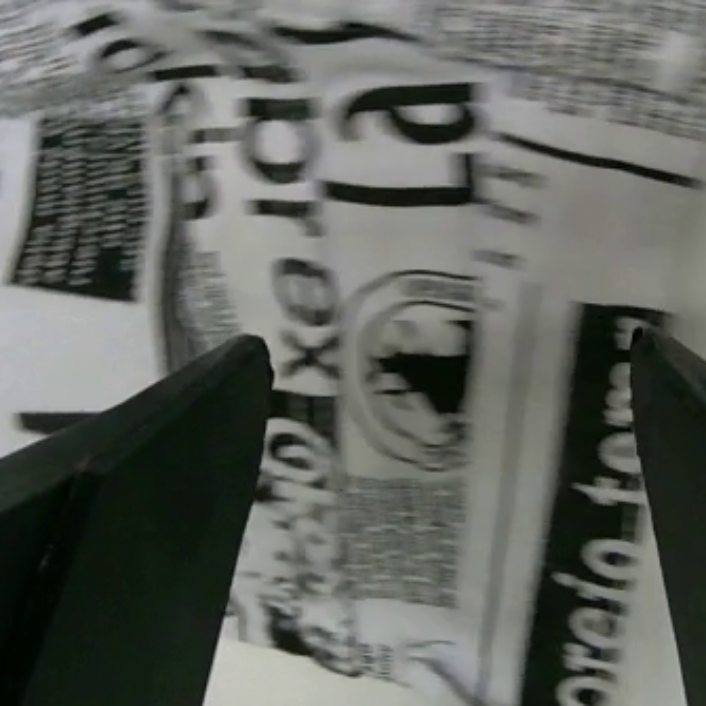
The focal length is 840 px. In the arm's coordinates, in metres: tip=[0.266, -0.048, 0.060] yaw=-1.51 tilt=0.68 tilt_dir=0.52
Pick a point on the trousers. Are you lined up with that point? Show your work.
Trousers: pixel (327, 49)
Going straight down, the gripper lands at: (486, 313)
Offset right in the image ≈ -0.030 m
Offset up in the image ≈ 0.052 m
Image right, in the arm's axes = (cos(yaw), sin(yaw)) = (cos(-1.51), sin(-1.51)) = (0.061, -0.998)
Image up, in the arm's axes = (-sin(yaw), cos(yaw)) = (0.998, 0.061)
Move = offset right × image right + offset up × image up = -0.030 × (0.061, -0.998) + 0.052 × (0.998, 0.061) = (0.050, 0.033) m
Target = tip + move = (0.266, -0.048) + (0.050, 0.033) = (0.316, -0.015) m
Distance to move = √(0.050² + 0.033²) = 0.060 m
Lined up (within 0.02 m)? 0.060 ≥ 0.02, so no
